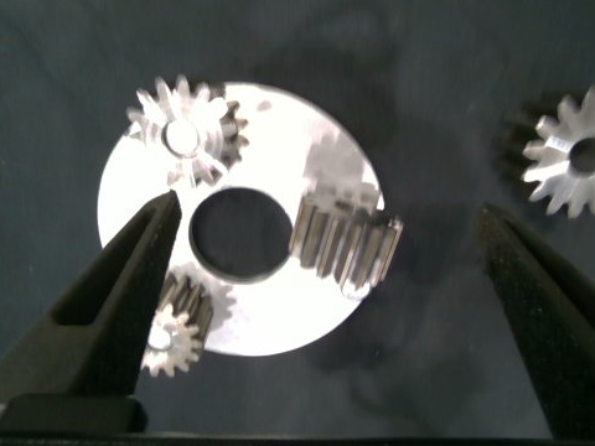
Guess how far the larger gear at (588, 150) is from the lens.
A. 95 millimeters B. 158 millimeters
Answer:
B. 158 millimeters
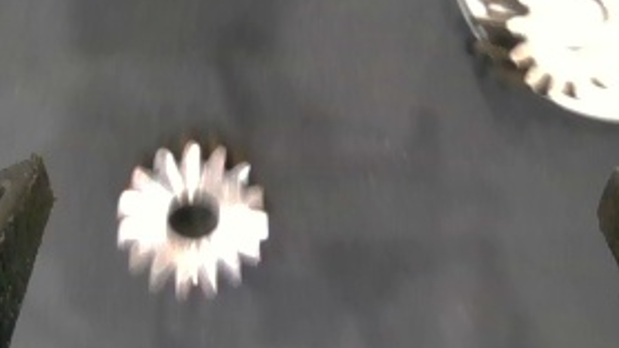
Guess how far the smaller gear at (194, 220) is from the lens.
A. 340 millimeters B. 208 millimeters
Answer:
B. 208 millimeters
